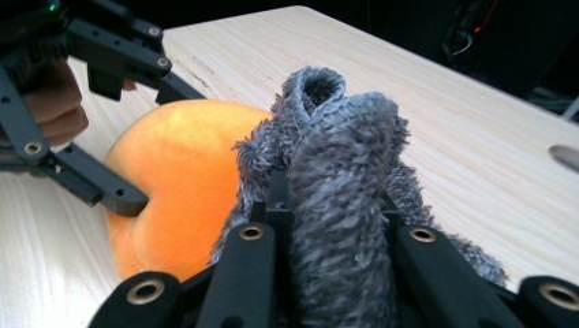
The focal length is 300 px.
### What distance separates the surface at (455, 200) from the camera?
Around 267 mm

### The surface at (209, 153) is how far from the camera?
Around 134 mm

### Which one is more distant from the lens: the surface at (90, 17) or the surface at (21, 260)?
The surface at (21, 260)

### Check whether the distance from the camera to the surface at (553, 38) exceeds 3000 mm.
No

### What's the camera's distance to the surface at (103, 265)?
Around 202 mm

